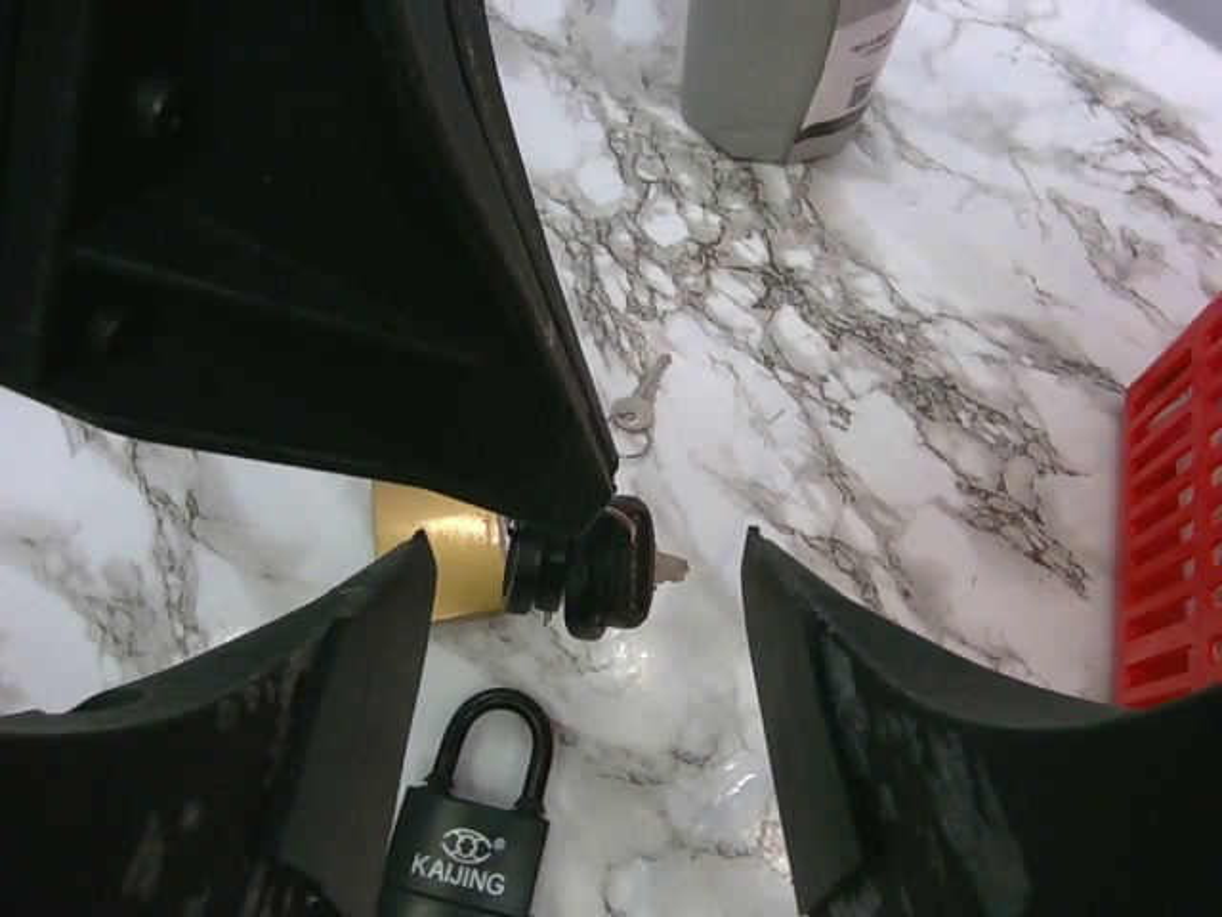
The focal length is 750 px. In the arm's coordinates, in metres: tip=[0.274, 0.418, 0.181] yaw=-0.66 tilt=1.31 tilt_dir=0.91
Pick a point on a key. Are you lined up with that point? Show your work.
Key: pixel (631, 411)
Going straight down, the gripper lands at: (585, 561)
Gap right in the image ≈ 0.018 m
Gap up in the image ≈ 0.119 m
Image right, in the arm's axes = (cos(yaw), sin(yaw)) = (cos(-0.66), sin(-0.66)) = (0.790, -0.613)
Image up, in the arm's axes = (-sin(yaw), cos(yaw)) = (0.613, 0.790)
Move = gap right × image right + gap up × image up = 0.018 × (0.790, -0.613) + 0.119 × (0.613, 0.790) = (0.087, 0.083) m
Goal = tip + move = (0.274, 0.418) + (0.087, 0.083) = (0.361, 0.501) m
Length of the move = √(0.087² + 0.083²) = 0.120 m
Lined up (within 0.02 m)? 0.120 ≥ 0.02, so no
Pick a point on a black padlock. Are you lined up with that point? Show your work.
Black padlock: pixel (464, 858)
Going straight down, the gripper lands at: (585, 561)
Gap right in the image ≈ -0.041 m
Gap up in the image ≈ -0.060 m
Image right, in the arm's axes = (cos(yaw), sin(yaw)) = (cos(-0.66), sin(-0.66)) = (0.790, -0.613)
Image up, in the arm's axes = (-sin(yaw), cos(yaw)) = (0.613, 0.790)
Move = gap right × image right + gap up × image up = -0.041 × (0.790, -0.613) + (-0.060) × (0.613, 0.790) = (-0.069, -0.022) m
Goal = tip + move = (0.274, 0.418) + (-0.069, -0.022) = (0.205, 0.396) m
Length of the move = √((-0.069)² + (-0.022)²) = 0.072 m
Lined up (within 0.02 m)? 0.072 ≥ 0.02, so no
